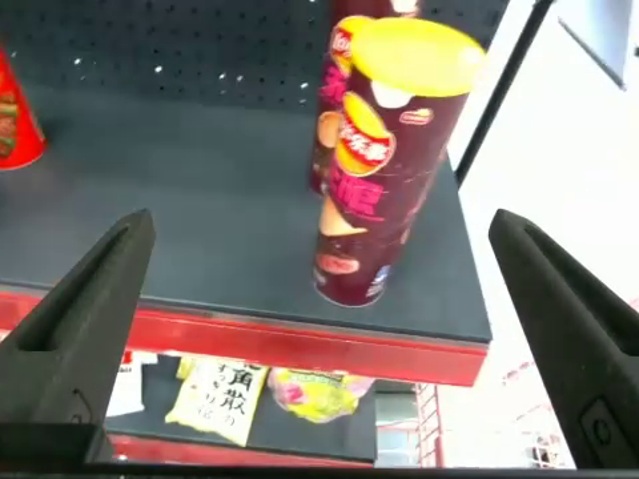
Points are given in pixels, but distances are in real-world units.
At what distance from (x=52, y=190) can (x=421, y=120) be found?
366mm

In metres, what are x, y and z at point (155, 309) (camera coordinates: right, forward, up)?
(-0.132, 0.340, -0.056)

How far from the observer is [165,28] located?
47.5cm

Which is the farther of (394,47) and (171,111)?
(171,111)

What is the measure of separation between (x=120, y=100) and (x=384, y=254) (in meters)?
0.40

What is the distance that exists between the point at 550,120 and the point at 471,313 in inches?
90.99

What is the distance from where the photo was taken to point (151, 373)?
2.329ft

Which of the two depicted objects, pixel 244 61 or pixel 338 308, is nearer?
pixel 338 308

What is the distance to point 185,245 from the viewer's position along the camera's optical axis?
0.39 meters

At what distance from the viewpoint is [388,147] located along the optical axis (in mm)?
232

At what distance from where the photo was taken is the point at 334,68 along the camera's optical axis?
0.34 m

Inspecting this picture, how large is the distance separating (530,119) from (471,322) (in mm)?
2264

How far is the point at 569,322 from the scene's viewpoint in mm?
93

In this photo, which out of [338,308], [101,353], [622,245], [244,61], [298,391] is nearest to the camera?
[101,353]

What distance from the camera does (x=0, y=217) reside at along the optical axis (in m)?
0.38

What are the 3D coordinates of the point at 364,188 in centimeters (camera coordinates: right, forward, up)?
(2.6, 25.9, 3.0)

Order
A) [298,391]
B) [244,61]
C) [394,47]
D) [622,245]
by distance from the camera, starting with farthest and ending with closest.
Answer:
[622,245] > [298,391] > [244,61] > [394,47]

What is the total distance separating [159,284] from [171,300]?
2.0 cm

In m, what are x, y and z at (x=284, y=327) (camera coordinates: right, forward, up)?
(-0.029, 0.346, -0.071)

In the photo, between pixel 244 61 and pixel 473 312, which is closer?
pixel 473 312

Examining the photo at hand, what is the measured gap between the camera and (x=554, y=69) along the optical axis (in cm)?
264.0

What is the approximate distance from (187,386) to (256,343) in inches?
15.82

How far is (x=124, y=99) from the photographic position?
0.52 m
